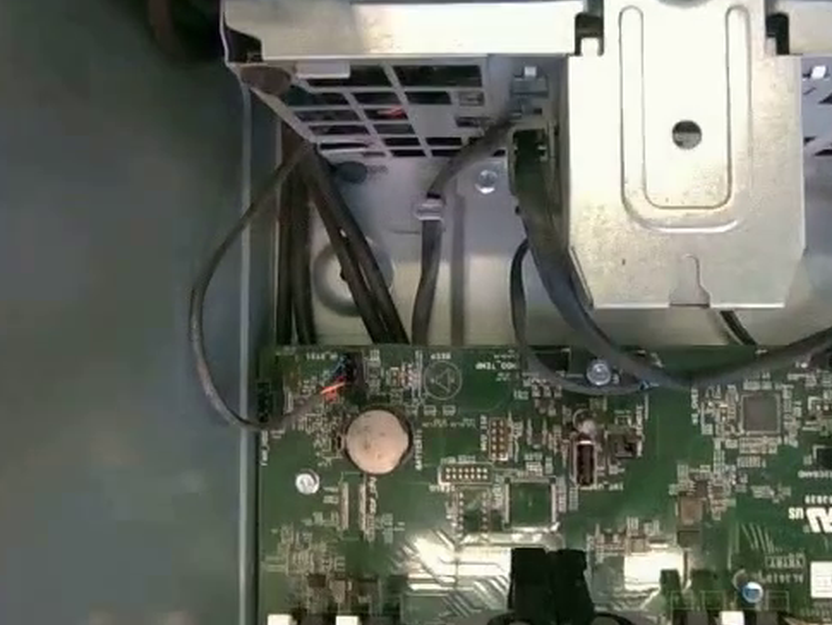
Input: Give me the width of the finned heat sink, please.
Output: not in view
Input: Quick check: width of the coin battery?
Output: 0.021 m
